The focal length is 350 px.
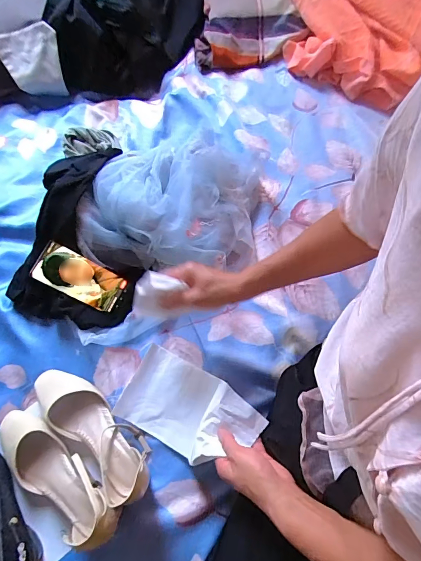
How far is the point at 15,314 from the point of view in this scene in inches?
24.31

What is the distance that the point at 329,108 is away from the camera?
80.0 cm

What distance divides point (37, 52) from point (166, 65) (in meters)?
0.287

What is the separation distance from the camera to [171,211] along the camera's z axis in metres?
0.608

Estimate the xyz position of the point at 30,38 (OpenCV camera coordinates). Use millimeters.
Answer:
(-389, -523, 746)

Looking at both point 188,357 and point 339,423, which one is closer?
point 339,423

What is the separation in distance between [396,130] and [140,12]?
0.884 m

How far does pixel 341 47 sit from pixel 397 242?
783mm

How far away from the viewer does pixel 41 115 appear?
0.810 m

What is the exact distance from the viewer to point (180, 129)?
794 millimetres

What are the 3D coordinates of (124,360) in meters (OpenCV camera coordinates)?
(-0.152, 0.141, 0.611)

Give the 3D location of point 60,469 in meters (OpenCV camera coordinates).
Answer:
(-0.230, 0.289, 0.528)

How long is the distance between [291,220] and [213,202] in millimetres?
179

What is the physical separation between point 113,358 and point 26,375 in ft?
0.489

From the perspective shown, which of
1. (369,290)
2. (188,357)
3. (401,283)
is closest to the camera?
(401,283)

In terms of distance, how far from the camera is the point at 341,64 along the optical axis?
0.797 meters

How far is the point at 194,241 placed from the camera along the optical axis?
61.0cm

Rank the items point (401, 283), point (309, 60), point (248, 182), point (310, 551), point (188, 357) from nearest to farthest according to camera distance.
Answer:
point (401, 283) → point (310, 551) → point (188, 357) → point (248, 182) → point (309, 60)

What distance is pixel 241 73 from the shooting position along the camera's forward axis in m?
0.854

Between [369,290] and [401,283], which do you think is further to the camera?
[369,290]

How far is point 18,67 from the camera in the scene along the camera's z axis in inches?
30.08

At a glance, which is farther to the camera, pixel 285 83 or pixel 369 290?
pixel 285 83

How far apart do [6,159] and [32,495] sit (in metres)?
0.663
